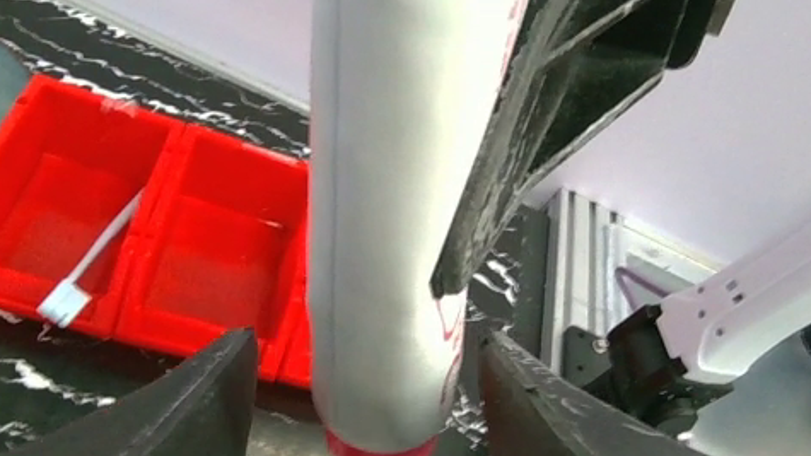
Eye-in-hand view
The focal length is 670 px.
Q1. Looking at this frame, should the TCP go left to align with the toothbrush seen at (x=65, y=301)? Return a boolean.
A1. True

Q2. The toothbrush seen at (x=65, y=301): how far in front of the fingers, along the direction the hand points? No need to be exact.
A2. 0.18 m.

